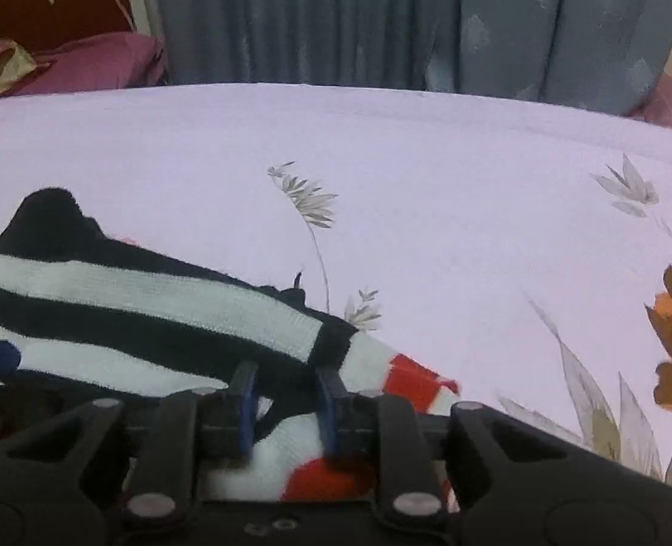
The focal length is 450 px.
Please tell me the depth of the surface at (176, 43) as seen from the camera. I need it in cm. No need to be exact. 126 centimeters
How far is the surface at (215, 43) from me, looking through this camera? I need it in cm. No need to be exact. 127 centimeters
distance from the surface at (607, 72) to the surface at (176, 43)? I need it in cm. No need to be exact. 133 centimeters
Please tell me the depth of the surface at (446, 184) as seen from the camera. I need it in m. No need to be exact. 0.26 meters
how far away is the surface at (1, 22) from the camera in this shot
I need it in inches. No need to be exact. 47 inches
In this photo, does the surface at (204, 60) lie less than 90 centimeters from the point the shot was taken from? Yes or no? no
